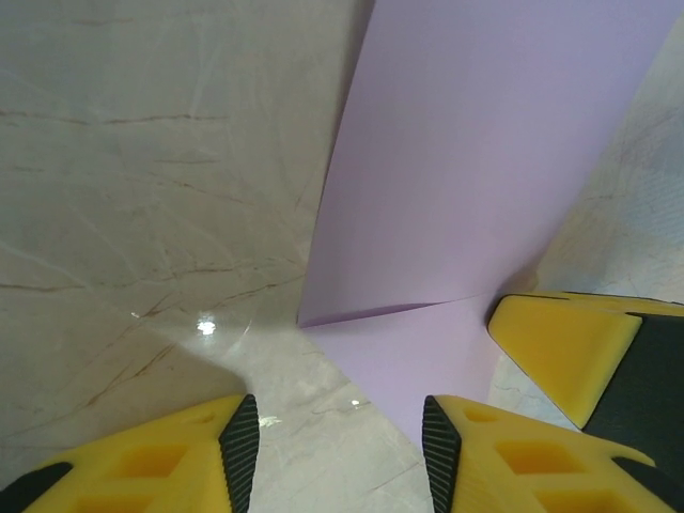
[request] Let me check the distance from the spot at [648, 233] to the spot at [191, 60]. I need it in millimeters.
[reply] Roughly 240 mm
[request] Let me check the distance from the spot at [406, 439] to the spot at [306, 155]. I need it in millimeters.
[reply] Roughly 116 mm
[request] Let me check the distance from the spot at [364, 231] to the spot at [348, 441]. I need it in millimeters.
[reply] Roughly 71 mm
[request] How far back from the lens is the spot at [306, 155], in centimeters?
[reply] Roughly 7.6 cm
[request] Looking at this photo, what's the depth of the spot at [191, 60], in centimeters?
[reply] Roughly 5.8 cm
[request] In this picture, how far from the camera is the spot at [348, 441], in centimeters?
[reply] Roughly 12.7 cm
